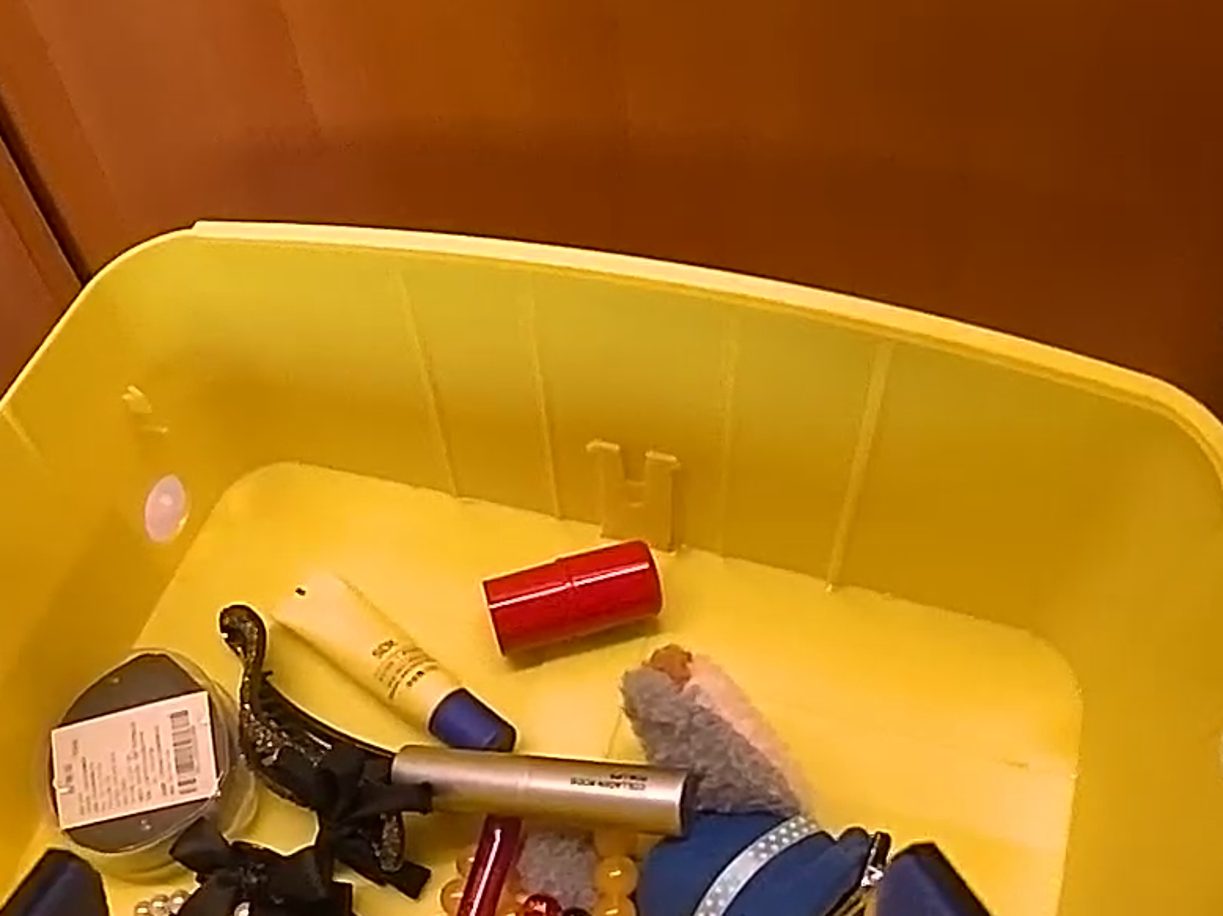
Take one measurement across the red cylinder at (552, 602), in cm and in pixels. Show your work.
Physical span: about 5.4 cm
Endpoints: (491, 619), (659, 574)
Span in pixels = sqrt((659 - 491)^2 + (619 - 574)^2) = 174 px
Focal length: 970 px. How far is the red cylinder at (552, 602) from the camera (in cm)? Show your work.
Distance = focal length * physical span / span in pixels = 970 * 5.4 / 174 = 30.1 cm
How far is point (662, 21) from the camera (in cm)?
25.6
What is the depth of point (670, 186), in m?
0.308
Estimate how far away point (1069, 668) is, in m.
0.280
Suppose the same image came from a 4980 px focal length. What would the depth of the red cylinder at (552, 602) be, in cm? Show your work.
Distance = focal length * physical span / span in pixels = 4980 * 5.4 / 174 = 154.6 cm
